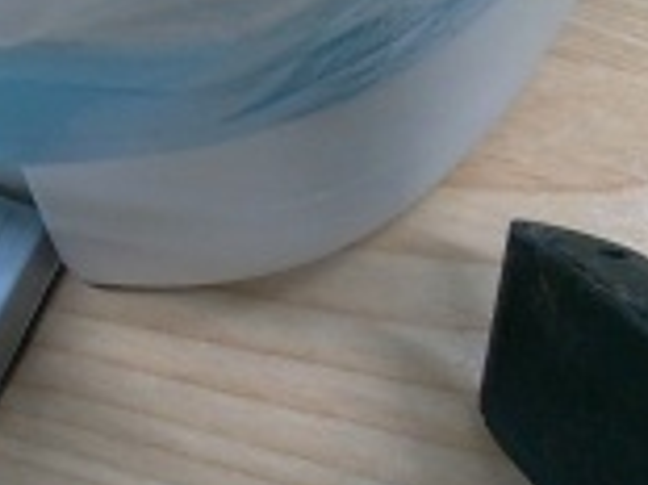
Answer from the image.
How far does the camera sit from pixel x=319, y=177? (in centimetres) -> 9.7
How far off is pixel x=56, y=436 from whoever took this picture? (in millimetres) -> 107
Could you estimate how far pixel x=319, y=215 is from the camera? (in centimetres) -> 10.5
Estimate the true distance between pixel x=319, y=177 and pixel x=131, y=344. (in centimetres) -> 3.5
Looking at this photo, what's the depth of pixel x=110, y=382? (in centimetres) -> 11.1
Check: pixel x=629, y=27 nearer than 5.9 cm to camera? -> No
